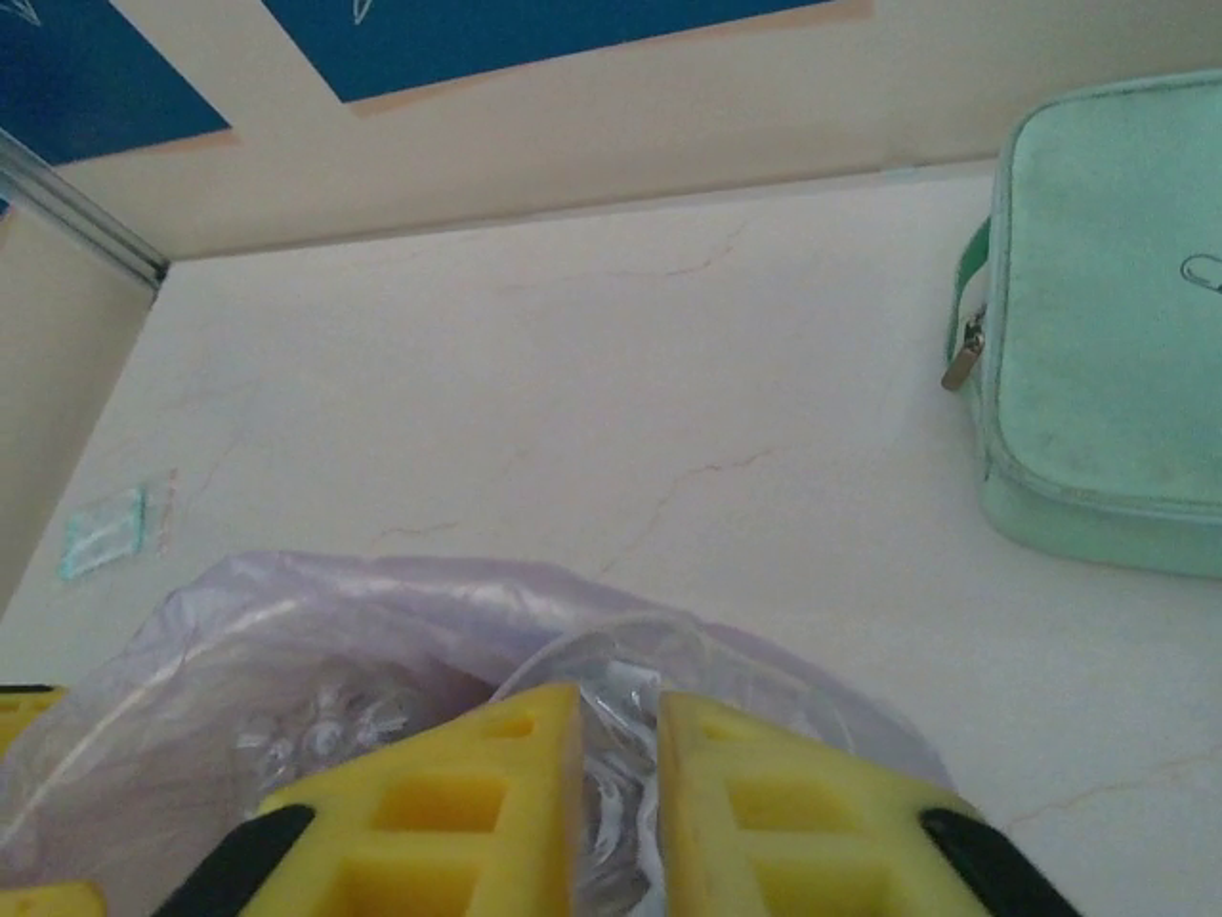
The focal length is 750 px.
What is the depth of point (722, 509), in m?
0.489
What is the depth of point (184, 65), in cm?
60.4
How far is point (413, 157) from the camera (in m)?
0.656
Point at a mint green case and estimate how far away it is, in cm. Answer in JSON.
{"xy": [1117, 363], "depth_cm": 35.5}
